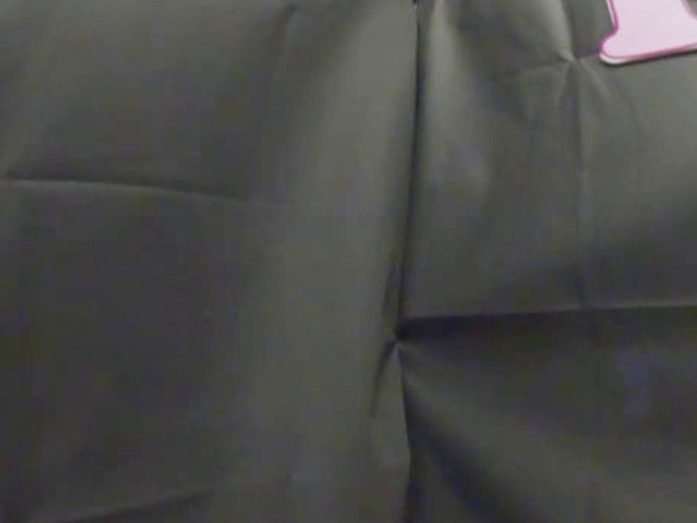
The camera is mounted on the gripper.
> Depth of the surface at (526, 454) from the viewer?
~51 centimeters
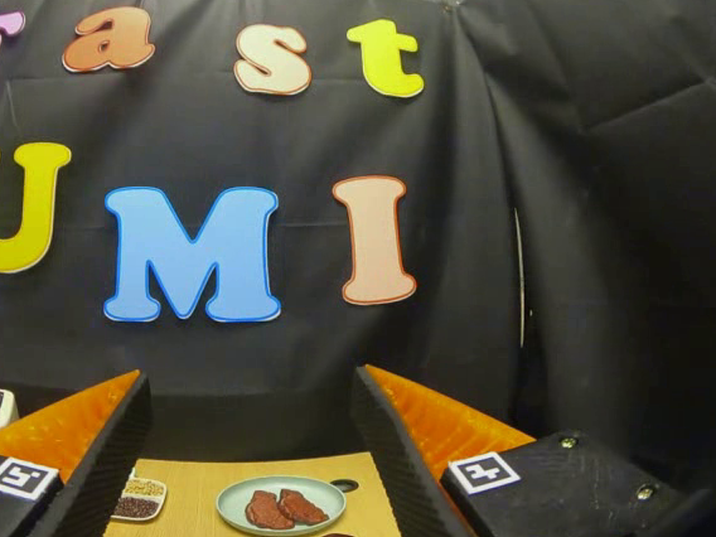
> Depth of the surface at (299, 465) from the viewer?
~74 centimeters
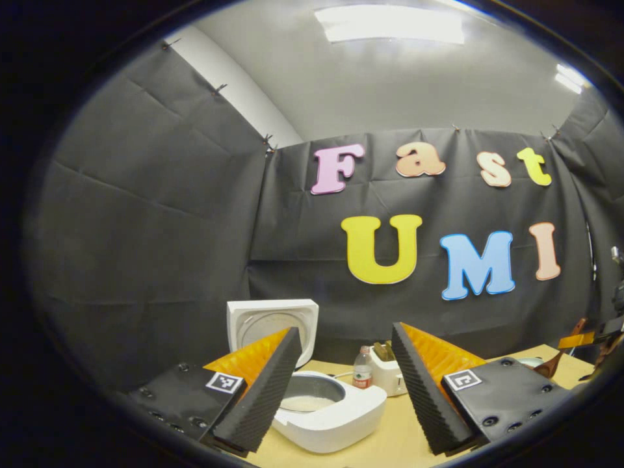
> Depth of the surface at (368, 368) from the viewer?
~55 centimeters
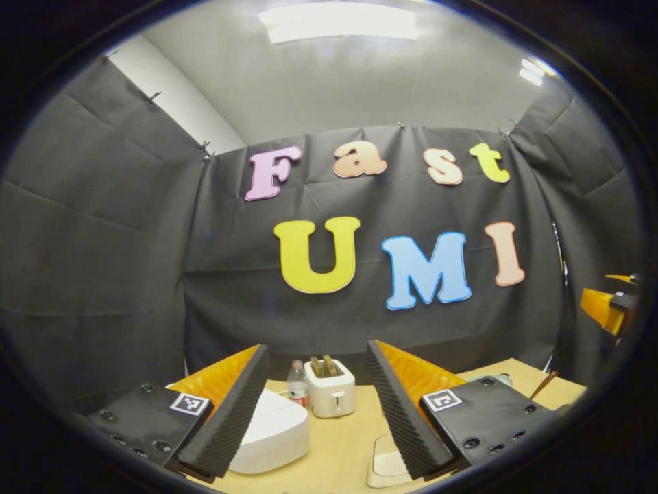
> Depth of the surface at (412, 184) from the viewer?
~88 centimeters
